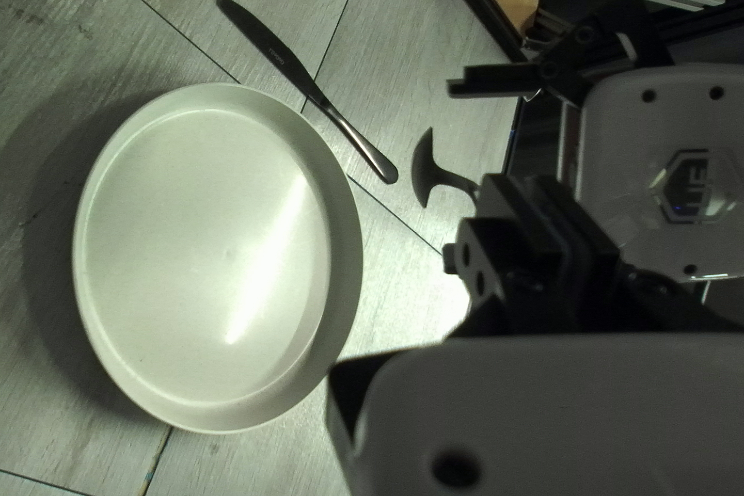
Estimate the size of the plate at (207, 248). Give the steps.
True size ~ 25.6 cm
Edge pixels: (217, 82), (217, 433)
Size in pixels = 433 - 82 = 351 px
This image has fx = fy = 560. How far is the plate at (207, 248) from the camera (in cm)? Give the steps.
Distance from the camera = focal length * true size / size in pixels = 560 * 25.6 / 351 = 40.8 cm
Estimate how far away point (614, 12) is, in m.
0.265
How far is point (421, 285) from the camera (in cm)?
59.0
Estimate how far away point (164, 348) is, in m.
0.391
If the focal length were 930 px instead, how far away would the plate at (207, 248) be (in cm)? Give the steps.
Distance from the camera = focal length * true size / size in pixels = 930 * 25.6 / 351 = 67.8 cm
